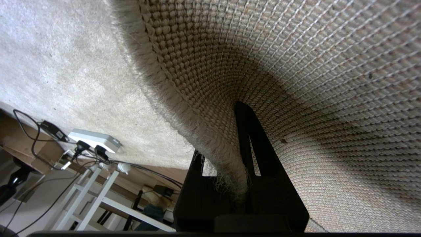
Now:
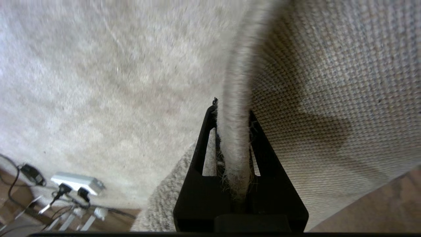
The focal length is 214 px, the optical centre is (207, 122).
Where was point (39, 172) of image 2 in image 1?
[58, 128]
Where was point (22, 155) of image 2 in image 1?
[37, 112]
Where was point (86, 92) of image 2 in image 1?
[67, 27]
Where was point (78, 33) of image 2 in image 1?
out of view
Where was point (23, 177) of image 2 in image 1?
[45, 132]
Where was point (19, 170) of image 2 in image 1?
[39, 126]
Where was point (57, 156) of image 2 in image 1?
[67, 112]
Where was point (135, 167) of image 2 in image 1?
[149, 126]
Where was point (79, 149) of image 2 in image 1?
[85, 105]
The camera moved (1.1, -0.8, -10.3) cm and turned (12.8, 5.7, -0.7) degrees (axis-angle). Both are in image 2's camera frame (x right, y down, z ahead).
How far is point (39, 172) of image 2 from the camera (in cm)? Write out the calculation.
In image 1: (58, 128)
Lens distortion: small
Corrected for the turn = (58, 128) rotated by (-12.8, -5.7, 0.7) degrees = (18, 177)
Disparity in x = 18 - 39 = -21 px
Pixels from centre = 18 - 207 = -189 px
Depth = (focal length * move right - pixels from centre * move ahead) / disparity = (214 * 1.1 - (-189) * (-10.3)) / (-21) = (235.4 - 1946.7) / (-21) = -1711.3 / (-21) = 81.5 cm
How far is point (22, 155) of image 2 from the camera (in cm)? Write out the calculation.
In image 1: (37, 112)
Lens distortion: small
Corrected for the turn = (37, 112) rotated by (-12.8, -5.7, 0.7) degrees = (-4, 159)
Disparity in x = -4 - 22 = -26 px
Pixels from centre = -4 - 207 = -211 px
Depth = (focal length * move right - pixels from centre * move ahead) / disparity = (214 * 1.1 - (-211) * (-10.3)) / (-26) = (235.4 - 2173.3) / (-26) = -1937.9 / (-26) = 74.5 cm
